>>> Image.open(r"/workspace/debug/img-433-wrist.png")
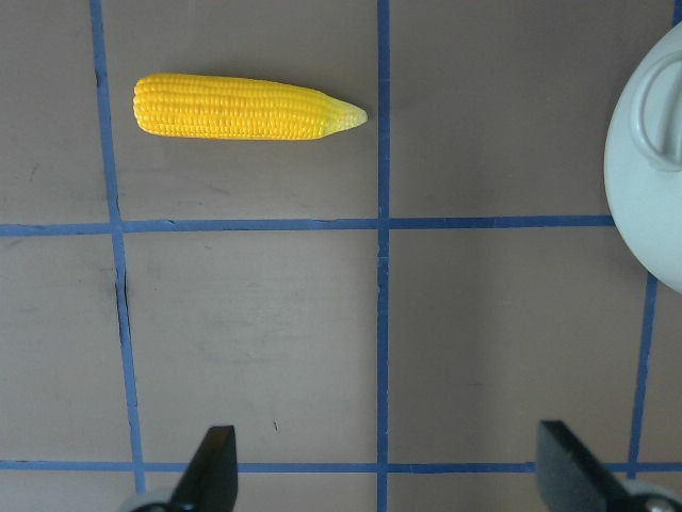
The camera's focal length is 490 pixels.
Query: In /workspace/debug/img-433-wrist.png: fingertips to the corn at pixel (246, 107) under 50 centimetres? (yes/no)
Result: Yes.
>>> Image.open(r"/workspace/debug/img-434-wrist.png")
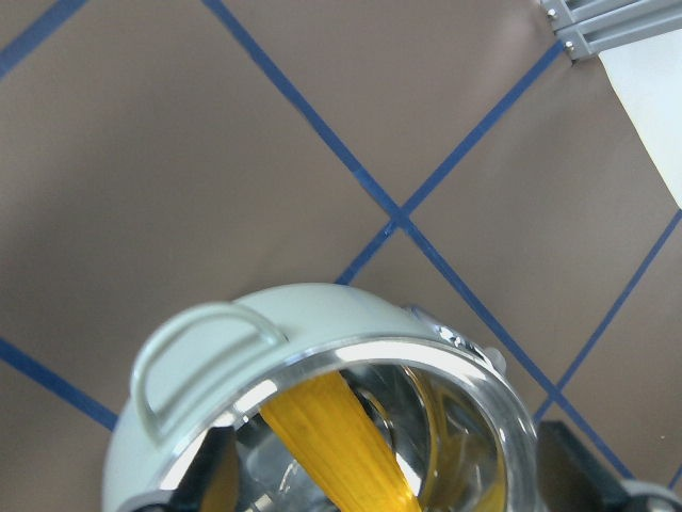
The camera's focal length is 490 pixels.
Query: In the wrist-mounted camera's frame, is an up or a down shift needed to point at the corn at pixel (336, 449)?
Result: The gripper should go down.
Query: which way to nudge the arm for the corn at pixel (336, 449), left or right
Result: For the corn at pixel (336, 449), it's left.
